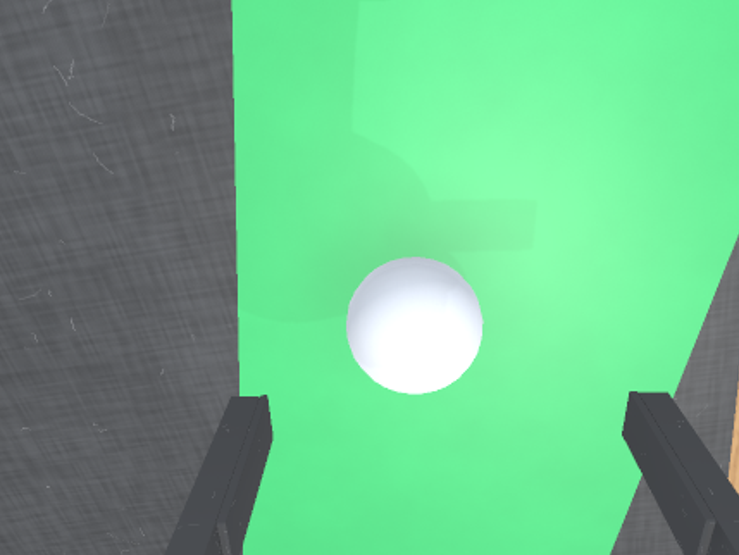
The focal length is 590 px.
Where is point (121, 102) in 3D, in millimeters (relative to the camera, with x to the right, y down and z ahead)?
(-99, -70, 239)

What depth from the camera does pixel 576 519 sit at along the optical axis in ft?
1.098

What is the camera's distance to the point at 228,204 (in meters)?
0.257

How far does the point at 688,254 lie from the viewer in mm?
257

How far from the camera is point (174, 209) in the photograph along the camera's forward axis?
25.9 centimetres

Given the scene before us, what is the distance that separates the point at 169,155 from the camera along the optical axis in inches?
9.77

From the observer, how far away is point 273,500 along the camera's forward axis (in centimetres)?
33.8

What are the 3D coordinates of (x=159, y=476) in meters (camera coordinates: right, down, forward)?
(-0.117, 0.111, 0.333)

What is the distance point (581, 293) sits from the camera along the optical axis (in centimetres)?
26.8

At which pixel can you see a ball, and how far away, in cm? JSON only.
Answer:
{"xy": [414, 324], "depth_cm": 21.8}

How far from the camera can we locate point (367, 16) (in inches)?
8.64

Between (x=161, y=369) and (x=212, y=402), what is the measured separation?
0.031 m
